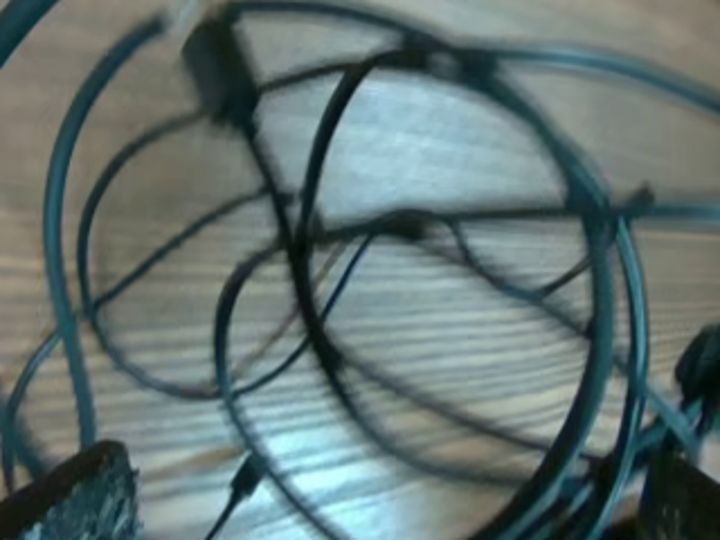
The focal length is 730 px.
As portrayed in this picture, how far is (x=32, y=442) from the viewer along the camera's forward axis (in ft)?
0.894

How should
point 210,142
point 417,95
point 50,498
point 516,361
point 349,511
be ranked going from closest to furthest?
point 50,498, point 210,142, point 417,95, point 349,511, point 516,361

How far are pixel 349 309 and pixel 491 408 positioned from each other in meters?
0.131

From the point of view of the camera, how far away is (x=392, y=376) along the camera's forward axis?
37.0 centimetres

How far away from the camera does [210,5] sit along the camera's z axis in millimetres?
263

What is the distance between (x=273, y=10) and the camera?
278 mm

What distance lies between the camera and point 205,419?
1.028ft

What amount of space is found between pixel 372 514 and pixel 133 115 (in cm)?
24.1

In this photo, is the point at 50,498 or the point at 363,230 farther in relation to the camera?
the point at 363,230

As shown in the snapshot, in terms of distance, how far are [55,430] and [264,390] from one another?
8.6cm

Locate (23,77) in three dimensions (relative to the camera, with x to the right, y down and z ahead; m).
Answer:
(-0.108, -0.062, 0.235)

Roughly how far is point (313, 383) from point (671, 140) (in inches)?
11.40

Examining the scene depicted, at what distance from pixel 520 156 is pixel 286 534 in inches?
8.78

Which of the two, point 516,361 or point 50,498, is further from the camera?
point 516,361

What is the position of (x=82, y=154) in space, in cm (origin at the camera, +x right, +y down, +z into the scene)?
(-9.5, -4.0, 25.3)

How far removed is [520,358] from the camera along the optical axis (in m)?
0.430

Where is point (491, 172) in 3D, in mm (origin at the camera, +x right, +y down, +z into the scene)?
(68, -51, 372)

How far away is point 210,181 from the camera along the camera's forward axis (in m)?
0.284

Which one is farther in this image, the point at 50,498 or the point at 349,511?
the point at 349,511

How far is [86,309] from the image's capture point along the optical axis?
270mm

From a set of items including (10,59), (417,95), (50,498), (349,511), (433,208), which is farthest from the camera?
(349,511)

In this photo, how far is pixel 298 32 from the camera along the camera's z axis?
28.6 cm

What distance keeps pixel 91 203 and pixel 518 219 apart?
0.226 meters
